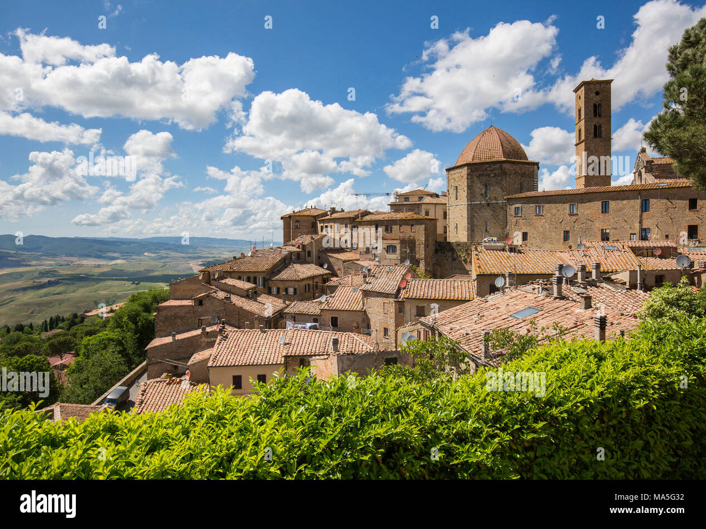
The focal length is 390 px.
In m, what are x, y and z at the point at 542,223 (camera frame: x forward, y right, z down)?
(40.08, 19.58, -4.27)

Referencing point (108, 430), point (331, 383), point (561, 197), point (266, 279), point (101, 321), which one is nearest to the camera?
point (108, 430)

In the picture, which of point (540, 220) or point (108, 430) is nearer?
point (108, 430)

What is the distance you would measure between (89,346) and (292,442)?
51.5 metres

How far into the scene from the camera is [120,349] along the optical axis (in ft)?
148

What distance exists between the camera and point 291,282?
148 ft

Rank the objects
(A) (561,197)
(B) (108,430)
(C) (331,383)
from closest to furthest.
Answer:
(B) (108,430) < (C) (331,383) < (A) (561,197)

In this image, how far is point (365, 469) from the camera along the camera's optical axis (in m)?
4.02

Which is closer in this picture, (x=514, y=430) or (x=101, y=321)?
(x=514, y=430)

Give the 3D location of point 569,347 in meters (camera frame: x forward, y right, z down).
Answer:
(7.19, 4.01, 1.53)

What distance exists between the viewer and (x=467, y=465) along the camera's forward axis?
4.48m

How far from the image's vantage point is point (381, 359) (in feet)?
45.0

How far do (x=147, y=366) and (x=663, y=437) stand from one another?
34.4 meters

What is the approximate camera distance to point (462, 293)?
72.7ft

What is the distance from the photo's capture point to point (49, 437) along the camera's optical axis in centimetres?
397

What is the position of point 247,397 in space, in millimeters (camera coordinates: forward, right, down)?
(4982, -1356, 1714)

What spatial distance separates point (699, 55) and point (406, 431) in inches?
620

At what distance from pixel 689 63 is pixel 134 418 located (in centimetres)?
1790

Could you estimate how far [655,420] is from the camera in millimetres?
6062

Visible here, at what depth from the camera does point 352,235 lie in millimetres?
58812

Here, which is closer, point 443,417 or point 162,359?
point 443,417

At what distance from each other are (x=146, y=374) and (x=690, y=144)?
3915cm

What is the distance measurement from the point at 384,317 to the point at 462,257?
75.1 ft
